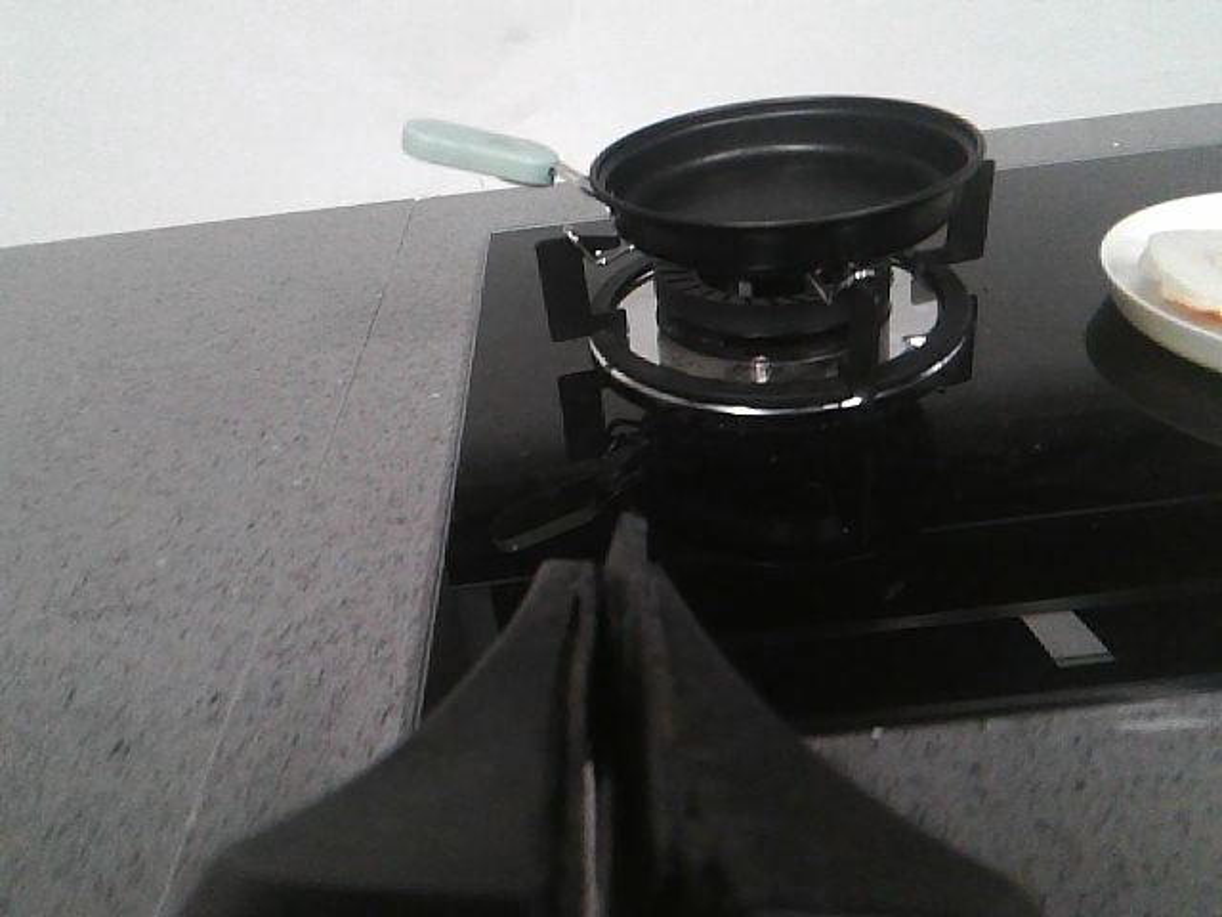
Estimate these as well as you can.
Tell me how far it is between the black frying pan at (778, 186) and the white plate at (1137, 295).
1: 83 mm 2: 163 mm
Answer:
2
